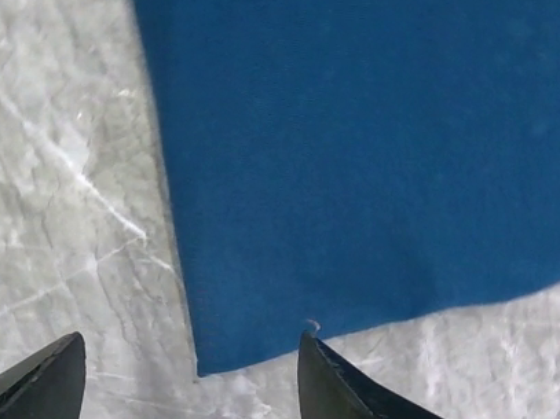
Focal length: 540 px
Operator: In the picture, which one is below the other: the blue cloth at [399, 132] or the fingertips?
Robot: the fingertips
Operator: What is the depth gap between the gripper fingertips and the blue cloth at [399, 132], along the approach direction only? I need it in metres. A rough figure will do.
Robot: 0.09
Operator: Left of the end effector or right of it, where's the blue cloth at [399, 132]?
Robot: right
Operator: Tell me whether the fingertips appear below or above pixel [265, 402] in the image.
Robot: above
